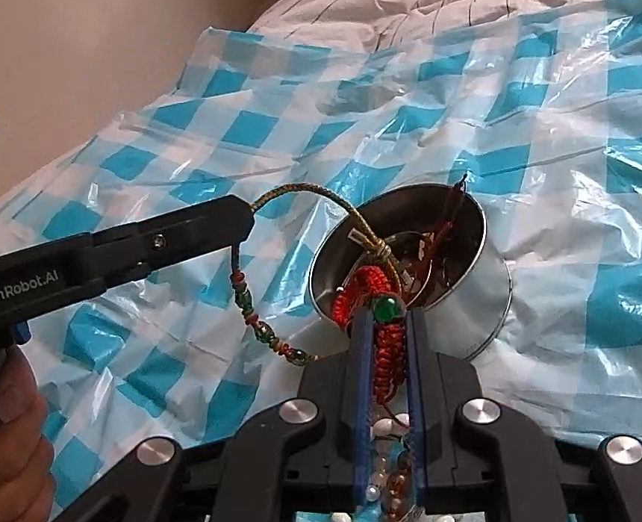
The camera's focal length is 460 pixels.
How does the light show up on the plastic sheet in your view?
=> It makes bright, shiny reflections on the creases, especially towards the right side.
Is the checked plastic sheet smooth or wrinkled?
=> Wrinkled
How far do you reckon the point at 597,147 is from the metal tin at pixel 477,301?
=> 149 millimeters
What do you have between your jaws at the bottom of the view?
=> Beaded jewellery with red braided cord
